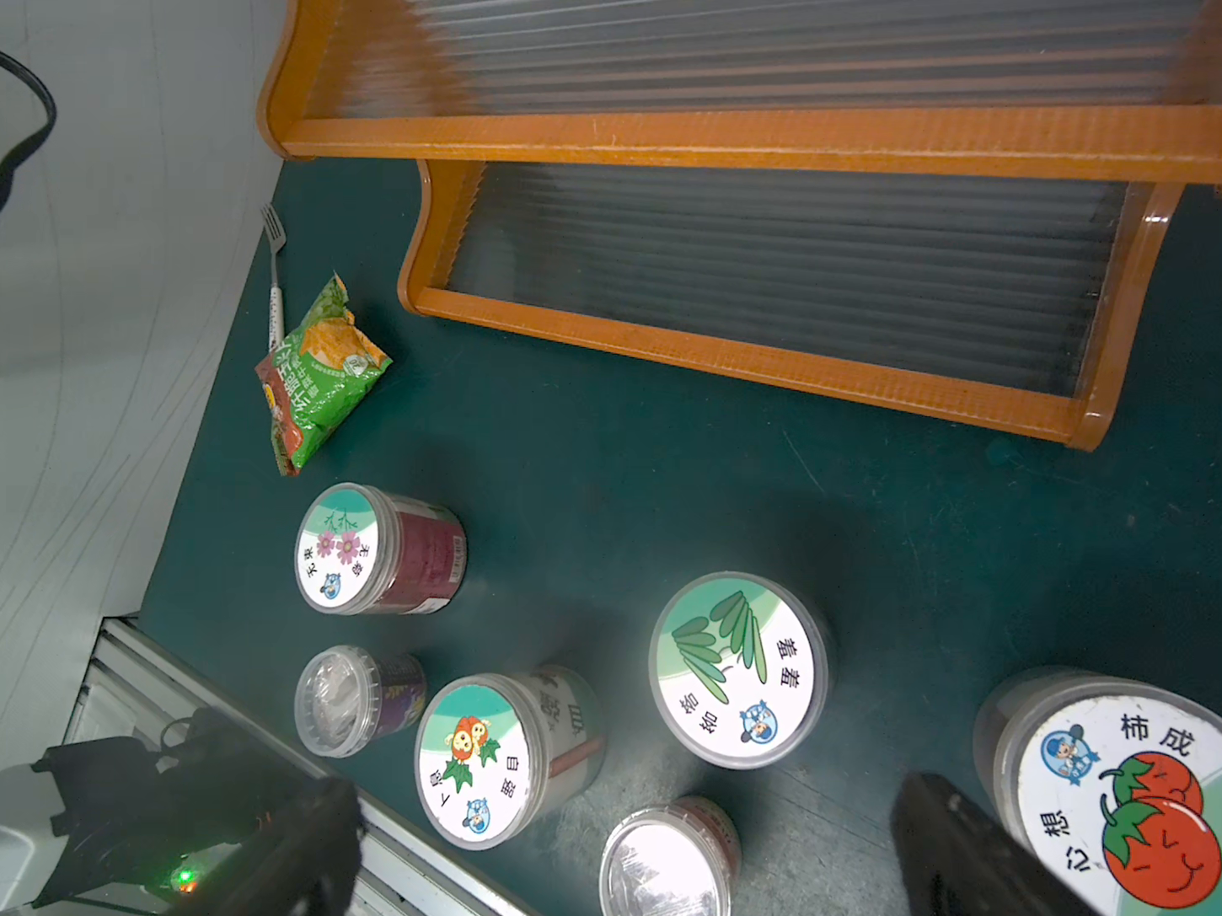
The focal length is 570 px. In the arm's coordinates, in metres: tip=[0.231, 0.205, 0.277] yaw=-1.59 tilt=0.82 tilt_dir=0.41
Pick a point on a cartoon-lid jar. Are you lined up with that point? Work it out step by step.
Cartoon-lid jar: at (1130, 784)
Going straight down, the gripper lands at: (787, 714)
Offset right in the picture ≈ 0.118 m
Offset up in the picture ≈ -0.018 m
Picture right, in the arm's axes = (cos(yaw), sin(yaw)) = (cos(-1.59), sin(-1.59)) = (-0.019, -1.000)
Picture up, in the arm's axes = (-sin(yaw), cos(yaw)) = (1.000, -0.019)
Move = offset right × picture right + offset up × picture up = 0.118 × (-0.019, -1.000) + (-0.018) × (1.000, -0.019) = (-0.020, -0.118) m
Target = tip + move = (0.231, 0.205) + (-0.020, -0.118) = (0.211, 0.087) m
Length of the move = √((-0.020)² + (-0.118)²) = 0.120 m
Lined up (within 0.02 m)? 0.120 ≥ 0.02, so no
